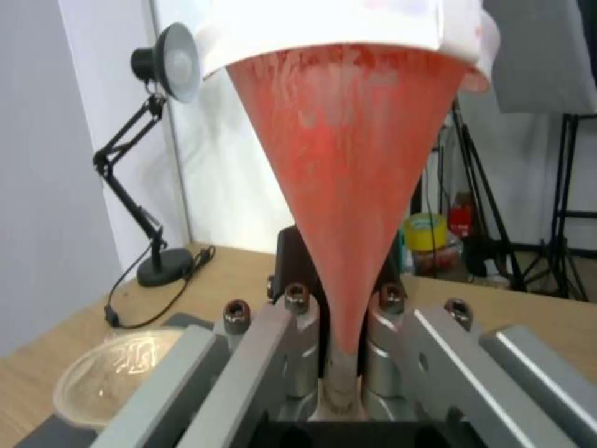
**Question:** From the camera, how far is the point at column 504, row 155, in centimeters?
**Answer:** About 255.1 cm

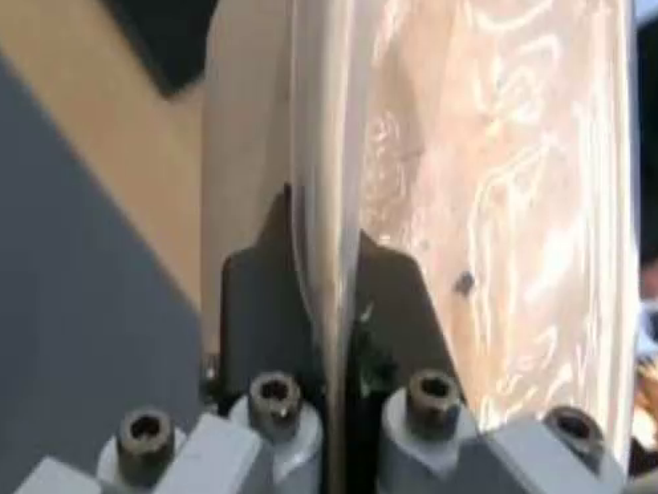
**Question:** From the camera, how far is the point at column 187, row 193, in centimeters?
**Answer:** About 51.5 cm

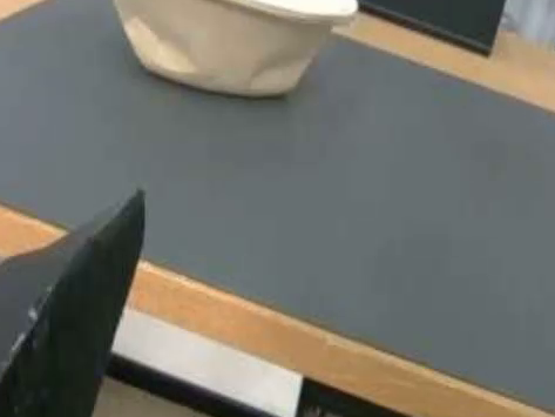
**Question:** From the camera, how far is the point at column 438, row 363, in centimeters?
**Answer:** About 29.1 cm

